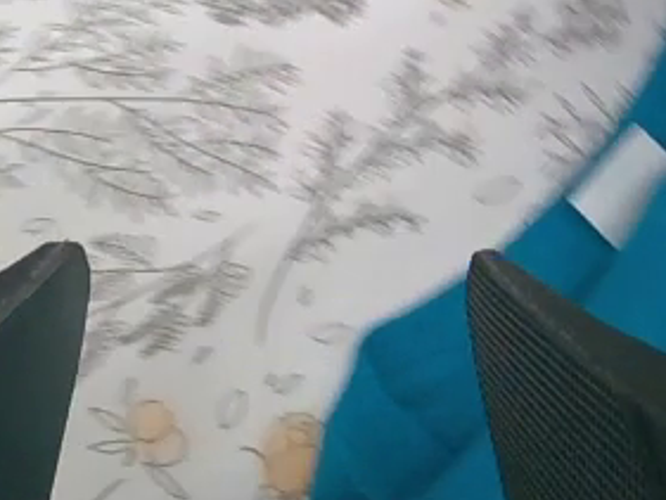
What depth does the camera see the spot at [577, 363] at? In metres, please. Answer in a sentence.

Seen from the camera, the spot at [577, 363] lies at a depth of 0.097 metres.

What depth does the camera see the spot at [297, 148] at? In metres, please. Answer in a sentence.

Seen from the camera, the spot at [297, 148] lies at a depth of 0.247 metres.

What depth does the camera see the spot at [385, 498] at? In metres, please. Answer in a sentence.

Seen from the camera, the spot at [385, 498] lies at a depth of 0.219 metres.

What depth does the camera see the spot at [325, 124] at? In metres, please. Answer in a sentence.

Seen from the camera, the spot at [325, 124] lies at a depth of 0.247 metres.

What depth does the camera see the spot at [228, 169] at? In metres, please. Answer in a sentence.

Seen from the camera, the spot at [228, 169] lies at a depth of 0.248 metres.

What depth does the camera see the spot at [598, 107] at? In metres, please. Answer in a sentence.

Seen from the camera, the spot at [598, 107] lies at a depth of 0.241 metres.

